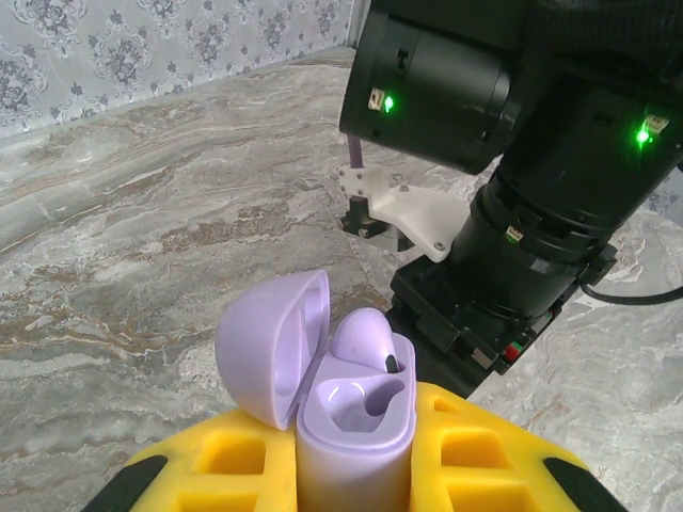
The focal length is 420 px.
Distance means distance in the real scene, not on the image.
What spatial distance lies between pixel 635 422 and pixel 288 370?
0.357 meters

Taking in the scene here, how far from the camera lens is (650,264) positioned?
1.498 ft

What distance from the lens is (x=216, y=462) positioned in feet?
0.228

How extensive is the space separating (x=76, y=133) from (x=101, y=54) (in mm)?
97

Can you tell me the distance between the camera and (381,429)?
67 mm

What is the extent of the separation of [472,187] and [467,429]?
45.6 cm

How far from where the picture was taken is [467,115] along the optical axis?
5.64 inches

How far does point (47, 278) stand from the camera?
1.009ft

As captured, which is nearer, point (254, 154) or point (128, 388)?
point (128, 388)

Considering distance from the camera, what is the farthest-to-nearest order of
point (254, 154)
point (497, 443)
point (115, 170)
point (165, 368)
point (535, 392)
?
point (254, 154) → point (115, 170) → point (535, 392) → point (165, 368) → point (497, 443)

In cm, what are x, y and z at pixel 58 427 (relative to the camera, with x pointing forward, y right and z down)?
(24.4, -16.6, 10.1)

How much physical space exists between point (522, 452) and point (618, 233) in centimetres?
51.9

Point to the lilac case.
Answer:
(352, 426)

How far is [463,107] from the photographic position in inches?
5.60

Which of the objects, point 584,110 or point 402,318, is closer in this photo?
point 584,110

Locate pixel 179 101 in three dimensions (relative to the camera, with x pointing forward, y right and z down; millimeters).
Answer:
(499, -192, -185)

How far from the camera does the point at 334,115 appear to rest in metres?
0.545

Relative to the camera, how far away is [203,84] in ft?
1.766
